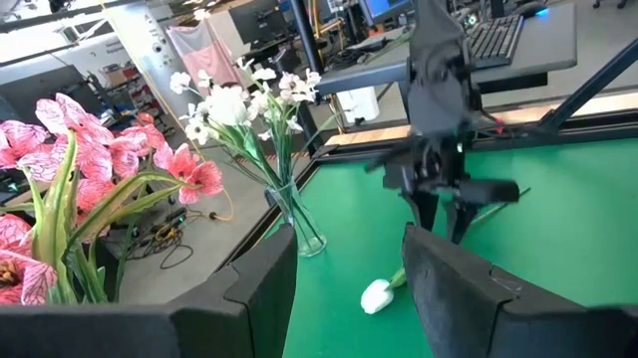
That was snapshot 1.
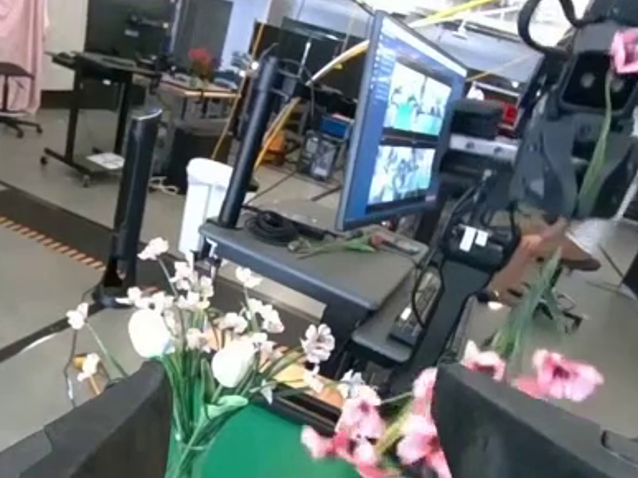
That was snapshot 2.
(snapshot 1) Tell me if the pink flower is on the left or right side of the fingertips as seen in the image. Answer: left
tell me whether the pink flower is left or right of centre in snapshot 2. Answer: right
